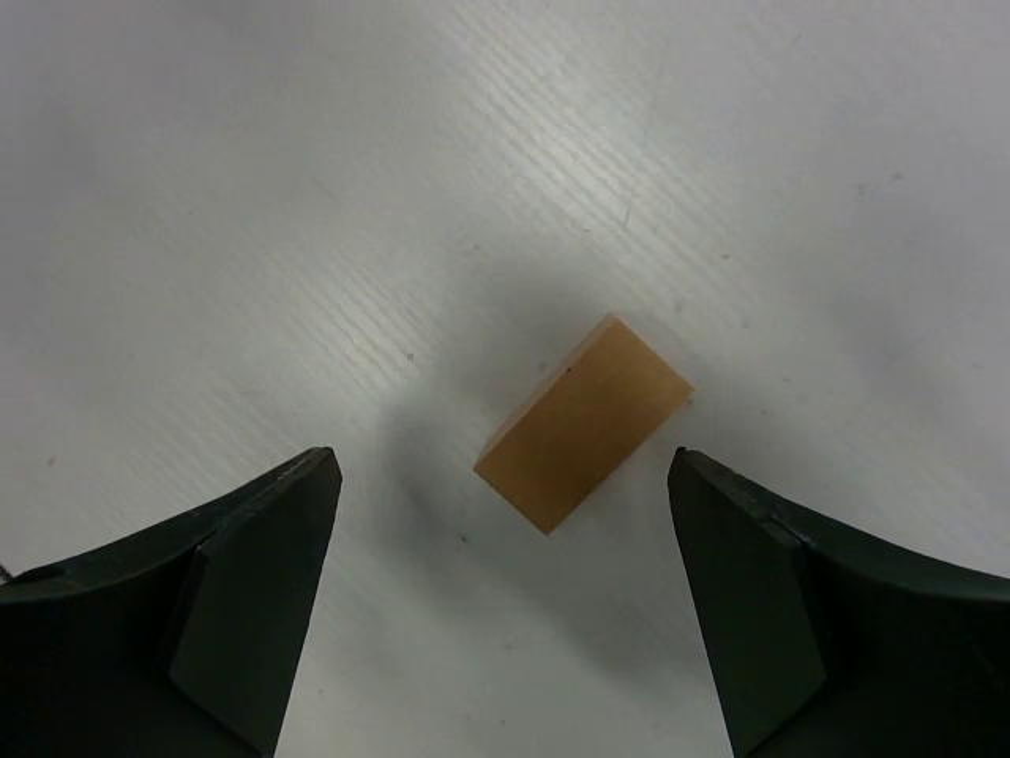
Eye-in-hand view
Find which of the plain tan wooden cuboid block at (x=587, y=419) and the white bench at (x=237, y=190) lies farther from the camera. It would be the white bench.
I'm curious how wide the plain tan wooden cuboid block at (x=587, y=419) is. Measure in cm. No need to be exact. It's about 3 cm across.
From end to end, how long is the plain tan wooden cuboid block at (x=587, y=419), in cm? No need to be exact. Probably 5 cm.
